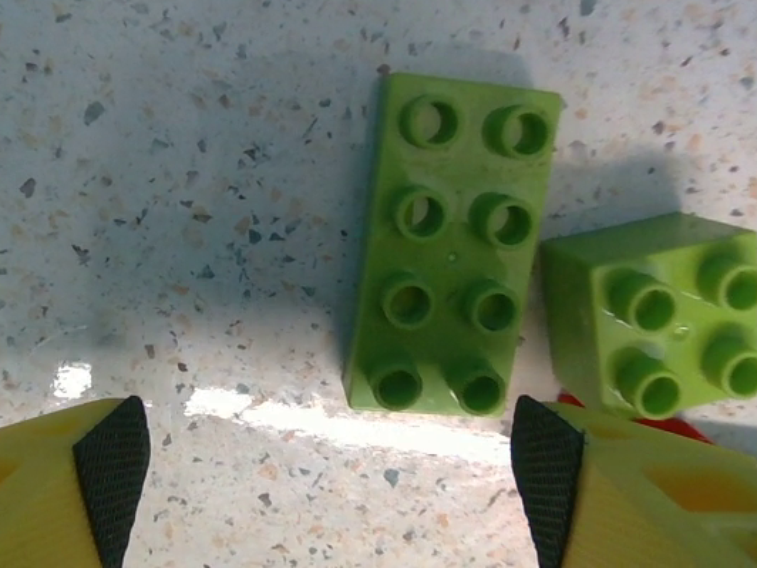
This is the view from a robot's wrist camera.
[request] Holding the gripper still, which way must the square lime brick at x=658, y=319 be shifted, right or left as the camera sees it, to end up at the gripper?
[reply] left
[request] Looking from the camera, where would a wedge on the square lime brick at x=658, y=319 stop it from drifting sideways into the long lime brick at x=451, y=261, left or right?
[reply] left
